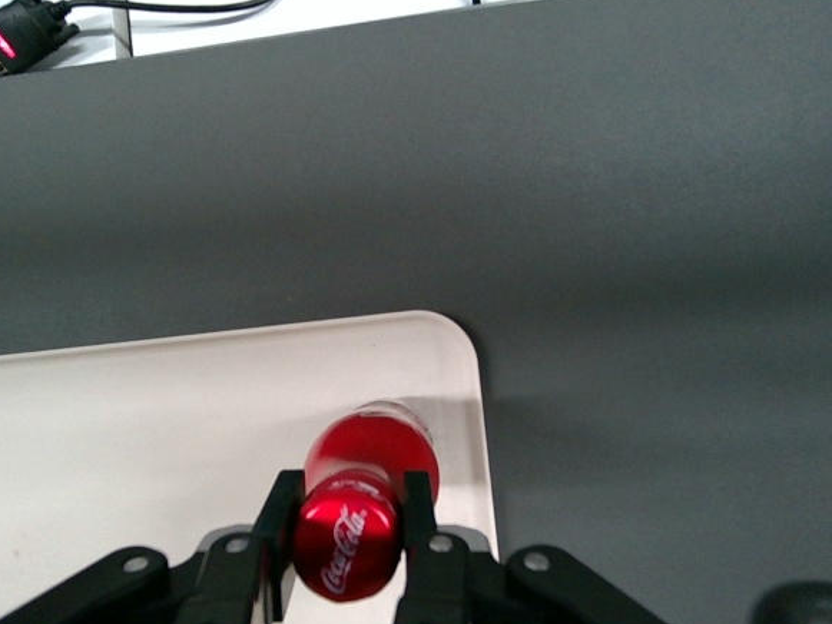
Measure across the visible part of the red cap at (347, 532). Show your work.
True size ≈ 3.0 cm
Edges: (347, 470), (347, 600)
Size in the image = 600 - 470 = 130 px
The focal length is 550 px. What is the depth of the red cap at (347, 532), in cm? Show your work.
Distance from the camera = focal length * true size / size in the image = 550 * 3.0 / 130 = 12.7 cm
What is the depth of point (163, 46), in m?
0.36
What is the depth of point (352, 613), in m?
0.33
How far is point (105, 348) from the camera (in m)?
0.35
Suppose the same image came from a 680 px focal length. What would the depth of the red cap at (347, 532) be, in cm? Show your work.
Distance from the camera = focal length * true size / size in the image = 680 * 3.0 / 130 = 15.7 cm
